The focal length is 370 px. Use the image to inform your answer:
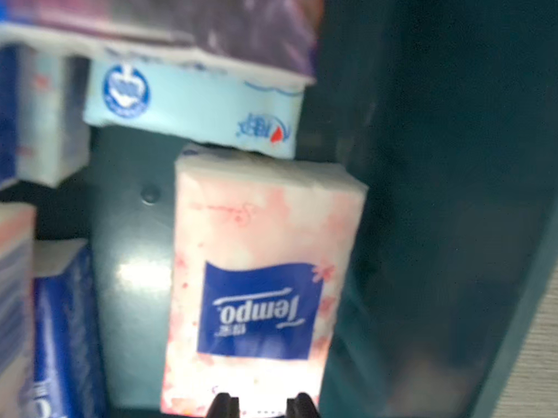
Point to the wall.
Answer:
(448, 151)

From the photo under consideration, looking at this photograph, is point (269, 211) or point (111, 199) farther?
point (111, 199)

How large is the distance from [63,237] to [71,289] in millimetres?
23

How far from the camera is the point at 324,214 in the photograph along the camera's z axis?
0.093m

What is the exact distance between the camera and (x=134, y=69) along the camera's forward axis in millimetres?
76

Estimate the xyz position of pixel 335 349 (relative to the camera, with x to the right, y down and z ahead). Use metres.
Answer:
(0.021, 0.049, 0.139)

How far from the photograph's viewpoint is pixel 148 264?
128 mm

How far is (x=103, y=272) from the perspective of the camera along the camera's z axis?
12.7cm

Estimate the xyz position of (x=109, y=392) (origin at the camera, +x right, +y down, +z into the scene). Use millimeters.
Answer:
(-65, 65, 143)

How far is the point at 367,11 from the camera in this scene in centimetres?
11.1

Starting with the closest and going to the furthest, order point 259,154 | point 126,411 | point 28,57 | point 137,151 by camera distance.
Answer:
point 28,57
point 259,154
point 137,151
point 126,411

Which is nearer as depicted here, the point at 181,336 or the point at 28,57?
the point at 28,57

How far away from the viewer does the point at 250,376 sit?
102mm

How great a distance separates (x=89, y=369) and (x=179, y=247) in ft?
0.205

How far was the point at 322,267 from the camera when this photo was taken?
0.097 m

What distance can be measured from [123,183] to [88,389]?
6.3 centimetres

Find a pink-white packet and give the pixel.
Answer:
[259,277]

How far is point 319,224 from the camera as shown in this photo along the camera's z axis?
93 millimetres

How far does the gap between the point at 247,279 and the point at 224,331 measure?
15mm
